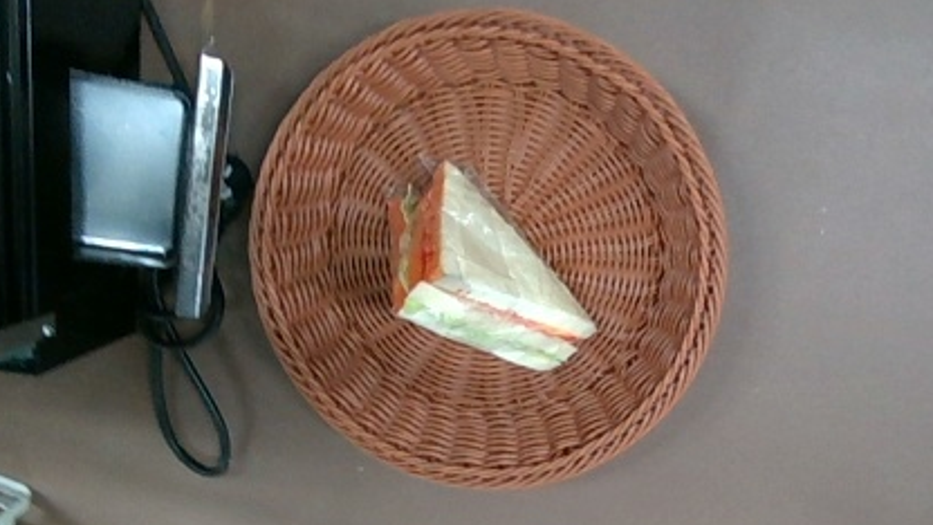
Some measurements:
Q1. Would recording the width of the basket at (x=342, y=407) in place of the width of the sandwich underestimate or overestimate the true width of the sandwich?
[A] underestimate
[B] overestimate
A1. [B] overestimate

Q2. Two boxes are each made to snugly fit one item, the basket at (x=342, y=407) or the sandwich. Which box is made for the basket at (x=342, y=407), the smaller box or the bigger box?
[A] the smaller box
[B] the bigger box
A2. [B] the bigger box

